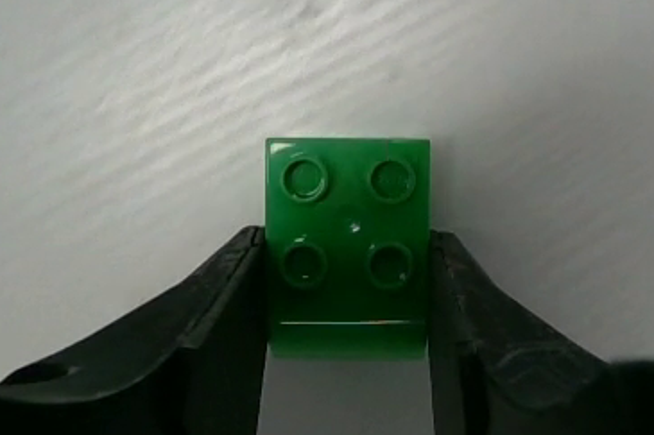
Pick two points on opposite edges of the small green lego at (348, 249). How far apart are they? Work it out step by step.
True size ≈ 4.3 cm
Edges: (348, 138), (348, 357)
Apparent size = 357 - 138 = 219 px
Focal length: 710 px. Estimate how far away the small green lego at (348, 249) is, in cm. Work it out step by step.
Distance from the camera = focal length * true size / apparent size = 710 * 4.3 / 219 = 13.9 cm
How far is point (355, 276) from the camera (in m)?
0.139
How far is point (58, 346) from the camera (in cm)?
15.5
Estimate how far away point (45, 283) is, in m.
0.154
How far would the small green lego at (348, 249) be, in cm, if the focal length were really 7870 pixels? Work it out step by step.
Distance from the camera = focal length * true size / apparent size = 7870 * 4.3 / 219 = 154.5 cm
